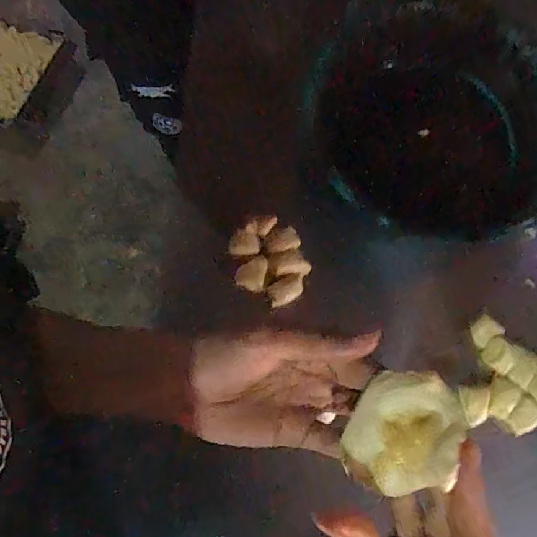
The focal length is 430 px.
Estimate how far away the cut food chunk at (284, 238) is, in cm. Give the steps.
Endpoints: (263, 241), (301, 241)
True span: about 4.9 cm
Apparent span = 301 - 263 = 38 px
Depth = focal length * true span / apparent span = 430 * 4.9 / 38 = 55.4 cm
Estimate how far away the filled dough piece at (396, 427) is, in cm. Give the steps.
Endpoints: (341, 435), (466, 435)
True span: about 6.2 cm
Apparent span = 466 - 341 = 125 px
Depth = focal length * true span / apparent span = 430 * 6.2 / 125 = 21.3 cm
